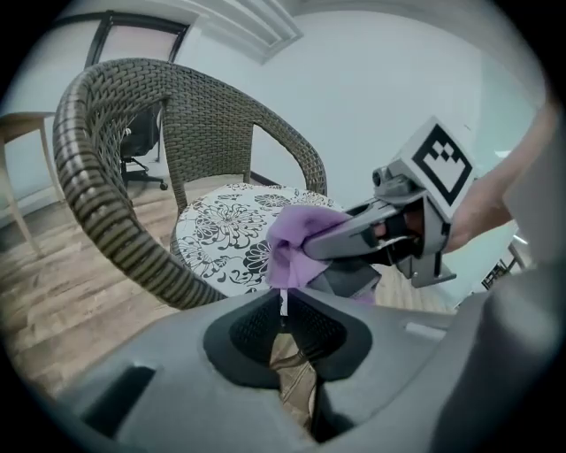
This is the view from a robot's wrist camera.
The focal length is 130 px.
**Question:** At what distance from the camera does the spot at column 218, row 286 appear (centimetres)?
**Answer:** About 12.2 centimetres.

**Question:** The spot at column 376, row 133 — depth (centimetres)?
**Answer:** Maybe 85.6 centimetres.

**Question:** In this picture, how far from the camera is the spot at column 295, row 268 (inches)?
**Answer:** That's 5.9 inches.

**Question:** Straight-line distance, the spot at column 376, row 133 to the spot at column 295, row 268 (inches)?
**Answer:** The distance is about 51.4 inches.

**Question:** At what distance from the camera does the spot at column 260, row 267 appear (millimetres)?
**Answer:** 166 millimetres from the camera.

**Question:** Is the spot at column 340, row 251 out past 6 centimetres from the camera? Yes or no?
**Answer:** yes

